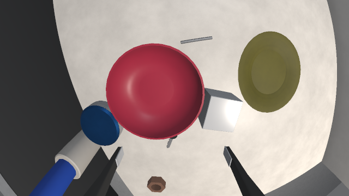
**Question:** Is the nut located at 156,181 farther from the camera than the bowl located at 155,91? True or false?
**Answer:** true

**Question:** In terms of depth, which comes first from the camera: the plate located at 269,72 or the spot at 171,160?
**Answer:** plate located at 269,72

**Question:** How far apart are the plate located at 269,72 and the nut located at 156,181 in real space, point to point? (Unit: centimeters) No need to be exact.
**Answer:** 34

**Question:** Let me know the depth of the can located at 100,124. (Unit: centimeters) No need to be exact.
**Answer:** 25

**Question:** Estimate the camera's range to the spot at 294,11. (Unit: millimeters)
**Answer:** 214

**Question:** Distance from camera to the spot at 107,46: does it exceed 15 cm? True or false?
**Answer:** true

